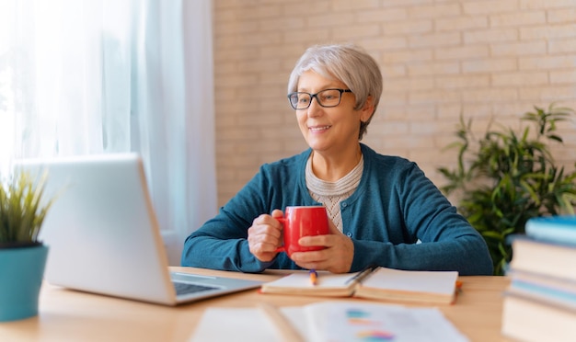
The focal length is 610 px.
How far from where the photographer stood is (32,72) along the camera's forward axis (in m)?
2.03

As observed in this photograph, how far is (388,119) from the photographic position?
352 cm

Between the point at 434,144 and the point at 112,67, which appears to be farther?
the point at 434,144

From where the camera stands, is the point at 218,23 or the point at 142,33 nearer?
the point at 142,33

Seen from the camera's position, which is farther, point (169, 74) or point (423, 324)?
point (169, 74)

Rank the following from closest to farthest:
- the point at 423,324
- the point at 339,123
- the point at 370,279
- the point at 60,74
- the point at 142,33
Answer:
the point at 423,324
the point at 370,279
the point at 339,123
the point at 60,74
the point at 142,33

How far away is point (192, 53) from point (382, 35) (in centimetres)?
110

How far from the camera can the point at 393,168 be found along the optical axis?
6.02ft

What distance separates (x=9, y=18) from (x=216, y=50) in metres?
2.00

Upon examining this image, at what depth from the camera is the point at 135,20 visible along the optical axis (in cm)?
281

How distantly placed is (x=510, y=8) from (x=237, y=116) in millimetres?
1697

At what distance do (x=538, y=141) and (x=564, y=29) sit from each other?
24.4 inches

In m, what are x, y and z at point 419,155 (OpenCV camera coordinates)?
(0.75, -0.09, 3.48)

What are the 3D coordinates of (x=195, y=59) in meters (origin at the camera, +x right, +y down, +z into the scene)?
(-0.51, -0.62, 3.36)

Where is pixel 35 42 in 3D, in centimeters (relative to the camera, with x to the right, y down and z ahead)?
(-86, -44, 207)

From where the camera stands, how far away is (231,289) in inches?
46.3

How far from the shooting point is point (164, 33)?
121 inches

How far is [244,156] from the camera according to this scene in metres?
3.80

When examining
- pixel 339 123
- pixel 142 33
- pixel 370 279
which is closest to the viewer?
pixel 370 279

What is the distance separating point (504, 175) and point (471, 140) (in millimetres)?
328

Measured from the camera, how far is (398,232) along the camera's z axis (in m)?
1.77

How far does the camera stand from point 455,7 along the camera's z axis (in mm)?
3404

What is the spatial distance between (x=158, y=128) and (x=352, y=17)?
1.37 metres
